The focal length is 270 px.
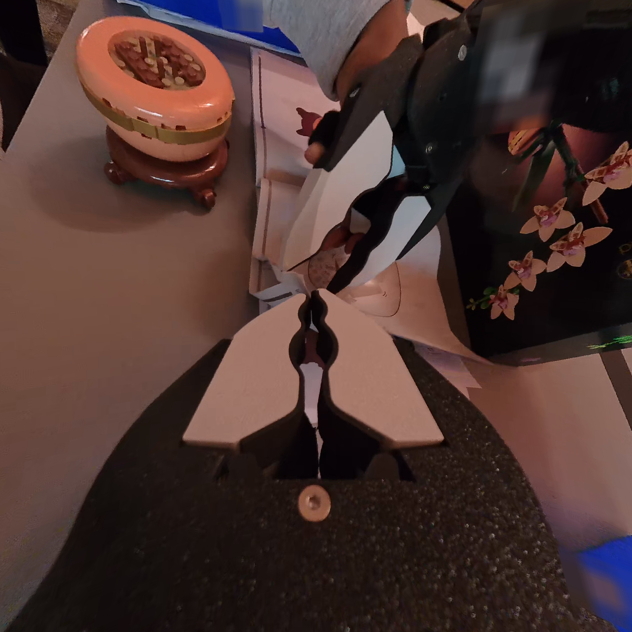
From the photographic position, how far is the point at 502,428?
23.3 centimetres

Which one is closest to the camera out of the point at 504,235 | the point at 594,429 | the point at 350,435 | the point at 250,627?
the point at 250,627

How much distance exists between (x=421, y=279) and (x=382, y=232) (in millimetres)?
111

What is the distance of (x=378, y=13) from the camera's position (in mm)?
167

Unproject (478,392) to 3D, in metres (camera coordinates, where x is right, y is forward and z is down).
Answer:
(0.143, 0.238, 0.067)

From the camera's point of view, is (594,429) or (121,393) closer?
(121,393)

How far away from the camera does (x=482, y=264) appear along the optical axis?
254 millimetres

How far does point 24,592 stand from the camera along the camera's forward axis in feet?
0.384

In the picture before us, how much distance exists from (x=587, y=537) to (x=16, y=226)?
1.548 ft

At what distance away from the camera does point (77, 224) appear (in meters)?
0.177

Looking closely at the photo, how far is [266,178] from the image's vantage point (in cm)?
23.7

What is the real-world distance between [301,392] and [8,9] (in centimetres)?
61.5

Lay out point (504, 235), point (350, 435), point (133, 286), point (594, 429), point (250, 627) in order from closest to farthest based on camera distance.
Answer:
point (250, 627), point (350, 435), point (133, 286), point (504, 235), point (594, 429)

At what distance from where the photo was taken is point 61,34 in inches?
41.15

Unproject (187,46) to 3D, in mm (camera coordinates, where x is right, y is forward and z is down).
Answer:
(-78, 165, -165)

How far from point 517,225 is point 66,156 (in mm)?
347

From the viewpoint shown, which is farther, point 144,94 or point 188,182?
point 188,182

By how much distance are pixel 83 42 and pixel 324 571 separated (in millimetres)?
237

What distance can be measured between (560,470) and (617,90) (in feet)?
0.914

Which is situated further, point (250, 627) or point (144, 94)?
point (144, 94)

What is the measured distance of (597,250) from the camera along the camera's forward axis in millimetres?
171

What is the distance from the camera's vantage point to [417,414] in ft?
0.228

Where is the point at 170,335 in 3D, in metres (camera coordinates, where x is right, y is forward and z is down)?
(-0.092, 0.172, 0.012)
